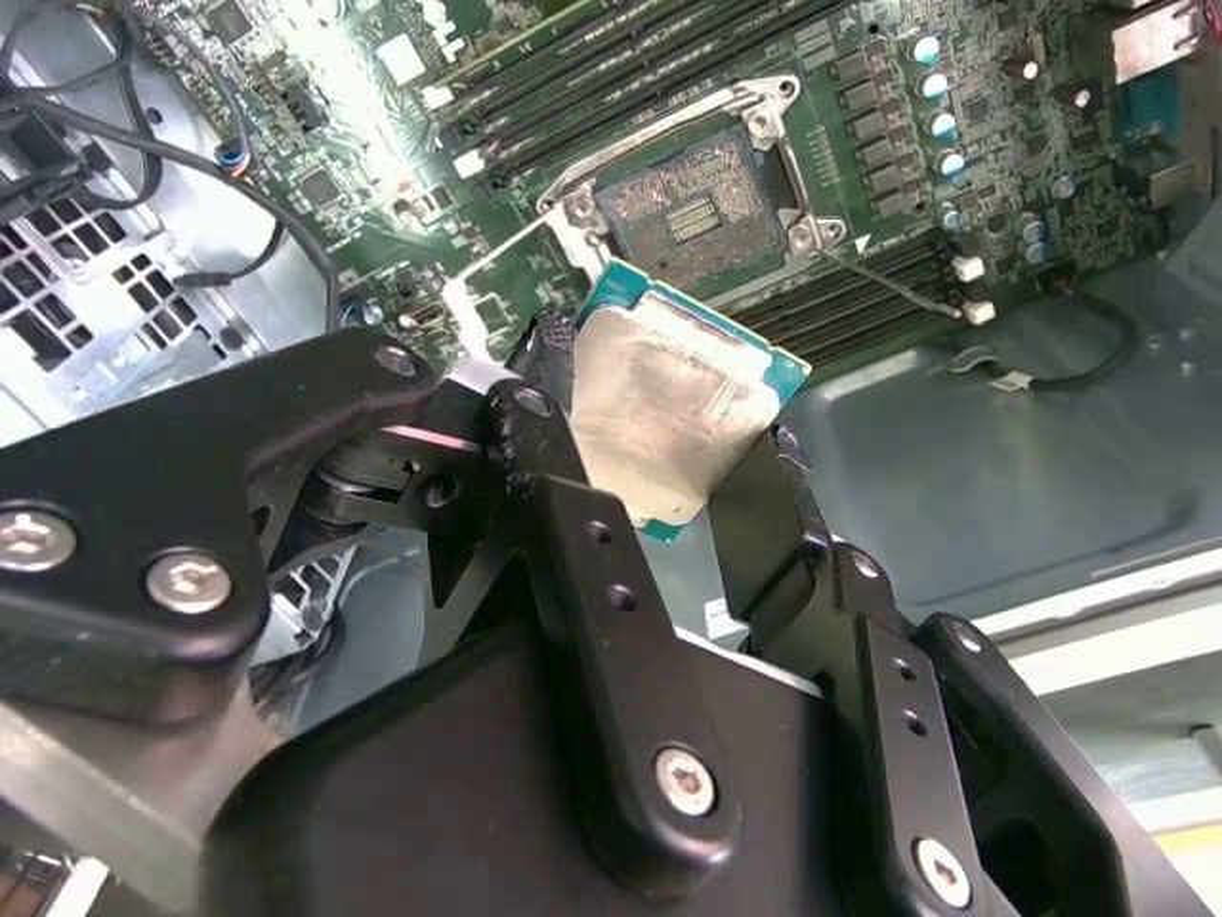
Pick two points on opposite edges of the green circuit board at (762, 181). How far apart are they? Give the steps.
Real size ≈ 32.1 cm
Opposite edges: (252, 181), (1114, 181)
Size in the image = 1114 - 252 = 862 px
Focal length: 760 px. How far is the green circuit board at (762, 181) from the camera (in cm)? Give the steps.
Distance from the camera = focal length × real size / size in the image = 760 × 32.1 / 862 = 28.3 cm
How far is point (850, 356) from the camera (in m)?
0.32
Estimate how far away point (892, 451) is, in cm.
28.4
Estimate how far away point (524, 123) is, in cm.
26.6
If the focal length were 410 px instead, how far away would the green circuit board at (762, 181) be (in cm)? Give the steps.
Distance from the camera = focal length × real size / size in the image = 410 × 32.1 / 862 = 15.3 cm
